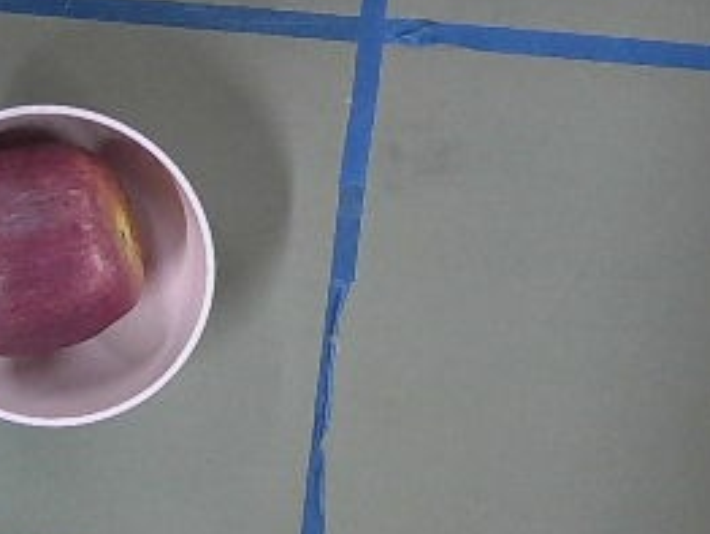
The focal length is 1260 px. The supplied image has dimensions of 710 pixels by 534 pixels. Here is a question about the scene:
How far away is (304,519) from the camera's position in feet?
1.768

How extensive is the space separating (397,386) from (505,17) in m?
0.156

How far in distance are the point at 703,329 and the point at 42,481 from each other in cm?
28.1

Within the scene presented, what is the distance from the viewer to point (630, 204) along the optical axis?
517 millimetres

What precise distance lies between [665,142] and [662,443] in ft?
0.416

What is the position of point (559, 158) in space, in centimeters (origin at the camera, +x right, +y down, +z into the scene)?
(8.1, -4.3, 51.0)

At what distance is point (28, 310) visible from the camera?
0.443 metres

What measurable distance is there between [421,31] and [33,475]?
0.244 metres

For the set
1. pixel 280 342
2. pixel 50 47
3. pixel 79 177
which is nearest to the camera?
pixel 79 177

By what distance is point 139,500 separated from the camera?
531 mm

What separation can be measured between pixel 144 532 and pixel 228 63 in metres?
0.202

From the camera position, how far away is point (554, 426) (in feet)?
1.762

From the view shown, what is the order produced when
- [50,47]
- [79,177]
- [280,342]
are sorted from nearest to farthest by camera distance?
[79,177] < [50,47] < [280,342]

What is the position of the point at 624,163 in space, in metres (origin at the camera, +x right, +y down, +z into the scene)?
(0.107, -0.041, 0.513)

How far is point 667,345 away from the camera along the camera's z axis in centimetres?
53.3

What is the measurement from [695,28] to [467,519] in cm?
22.1

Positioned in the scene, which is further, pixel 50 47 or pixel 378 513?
pixel 378 513

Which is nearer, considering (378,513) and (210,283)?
(210,283)

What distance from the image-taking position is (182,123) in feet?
1.621

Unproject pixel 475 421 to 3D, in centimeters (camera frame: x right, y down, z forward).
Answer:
(4.9, 6.4, 53.4)

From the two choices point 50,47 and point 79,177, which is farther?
point 50,47

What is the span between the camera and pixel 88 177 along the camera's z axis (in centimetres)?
44.1

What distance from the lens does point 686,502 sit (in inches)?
21.69
